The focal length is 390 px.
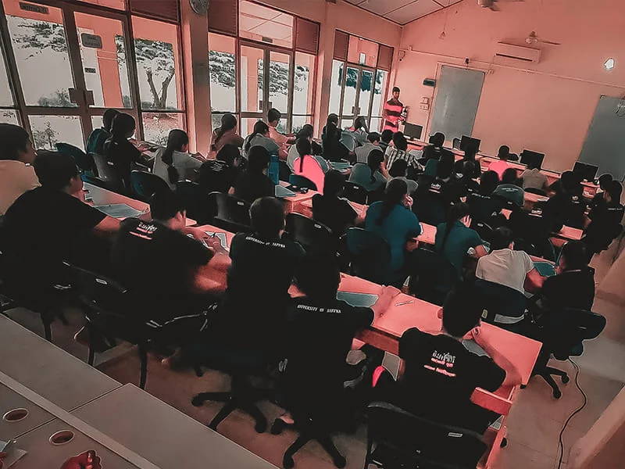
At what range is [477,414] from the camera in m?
1.55

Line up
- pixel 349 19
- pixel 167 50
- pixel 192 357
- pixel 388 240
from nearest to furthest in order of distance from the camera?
pixel 192 357
pixel 388 240
pixel 167 50
pixel 349 19

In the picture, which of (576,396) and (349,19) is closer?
(576,396)

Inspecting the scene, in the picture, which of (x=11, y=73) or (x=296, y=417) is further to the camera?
(x=11, y=73)

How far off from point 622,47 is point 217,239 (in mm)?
9877

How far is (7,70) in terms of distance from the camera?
13.9ft

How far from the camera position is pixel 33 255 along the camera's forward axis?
7.28 feet

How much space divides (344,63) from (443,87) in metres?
2.89

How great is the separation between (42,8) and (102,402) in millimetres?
4998

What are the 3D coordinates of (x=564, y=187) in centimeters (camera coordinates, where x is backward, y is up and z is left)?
(-455, 55, -297)

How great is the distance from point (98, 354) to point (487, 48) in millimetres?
10346

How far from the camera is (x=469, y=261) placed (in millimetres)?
2973

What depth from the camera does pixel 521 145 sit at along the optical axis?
9.56m

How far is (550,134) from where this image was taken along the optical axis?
9.18 meters

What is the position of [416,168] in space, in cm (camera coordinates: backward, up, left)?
(-592, 101, -160)

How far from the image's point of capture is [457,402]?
4.90 feet

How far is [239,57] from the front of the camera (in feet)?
21.8

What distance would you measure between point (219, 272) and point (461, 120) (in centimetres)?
964

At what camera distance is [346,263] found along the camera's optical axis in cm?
354

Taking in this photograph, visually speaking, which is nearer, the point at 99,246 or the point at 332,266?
the point at 332,266

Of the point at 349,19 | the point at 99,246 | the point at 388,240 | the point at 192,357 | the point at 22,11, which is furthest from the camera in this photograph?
the point at 349,19

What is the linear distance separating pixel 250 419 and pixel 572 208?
4463 mm

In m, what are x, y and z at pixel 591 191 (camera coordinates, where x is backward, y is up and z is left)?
(-6.27, 0.69, -4.53)
